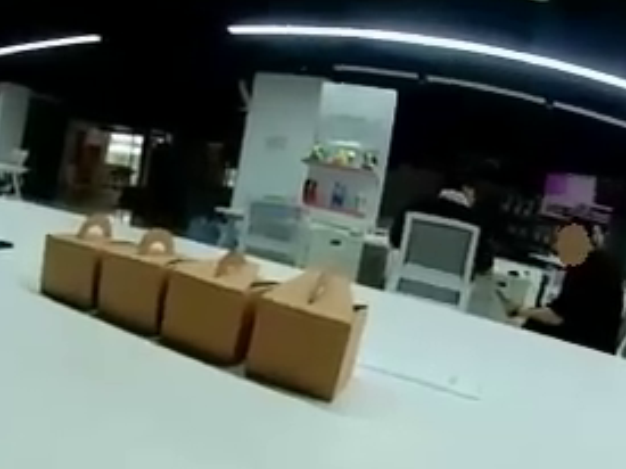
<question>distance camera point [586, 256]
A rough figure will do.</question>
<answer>Estimated at 222 centimetres.</answer>
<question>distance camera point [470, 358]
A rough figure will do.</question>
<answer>Estimated at 72 centimetres.</answer>
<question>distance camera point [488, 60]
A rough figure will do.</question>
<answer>Estimated at 423 centimetres.</answer>
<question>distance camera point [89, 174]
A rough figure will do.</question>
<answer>Estimated at 513 centimetres.</answer>
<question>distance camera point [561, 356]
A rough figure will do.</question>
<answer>Estimated at 88 centimetres.</answer>
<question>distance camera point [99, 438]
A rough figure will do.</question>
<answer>Estimated at 29 centimetres.</answer>
